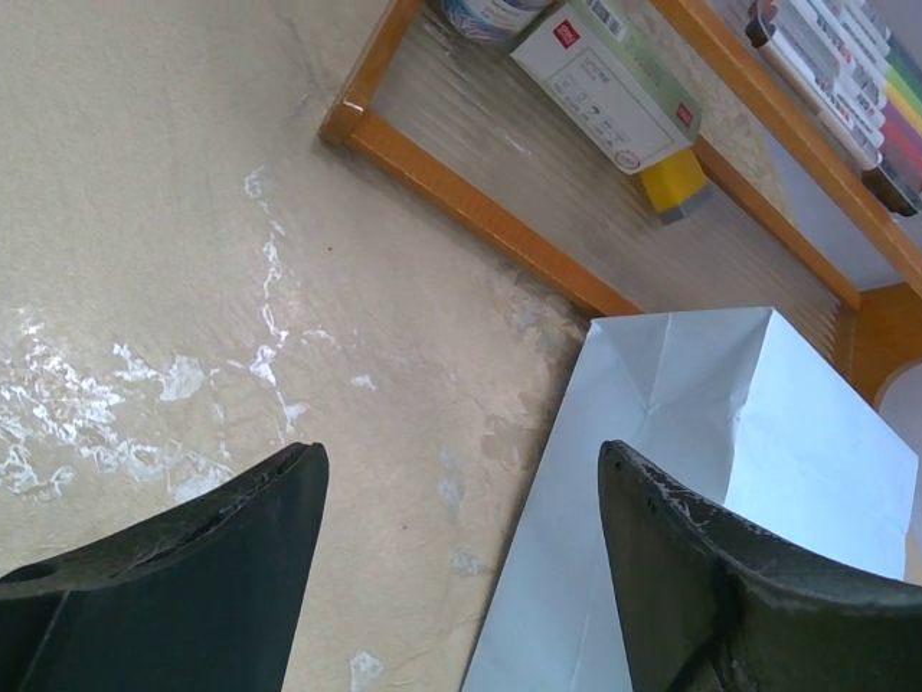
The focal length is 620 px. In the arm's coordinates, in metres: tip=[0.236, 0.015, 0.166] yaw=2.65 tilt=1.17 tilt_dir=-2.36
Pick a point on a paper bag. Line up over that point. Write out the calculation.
Paper bag: pixel (709, 388)
Where the gripper would land: (265, 472)
Gap right in the image ≈ 0.164 m
Gap up in the image ≈ 0.040 m
Image right, in the arm's axes = (cos(yaw), sin(yaw)) = (cos(2.65), sin(2.65)) = (-0.882, 0.472)
Image up, in the arm's axes = (-sin(yaw), cos(yaw)) = (-0.472, -0.882)
Move = gap right * image right + gap up * image up = 0.164 * (-0.882, 0.472) + 0.040 * (-0.472, -0.882) = (-0.164, 0.042) m
Goal = tip + move = (0.236, 0.015) + (-0.164, 0.042) = (0.072, 0.057) m
Length of the move = sqrt((-0.164)^2 + 0.042^2) = 0.169 m
Already lined up (within 0.02 m)? 0.169 >= 0.02, so no
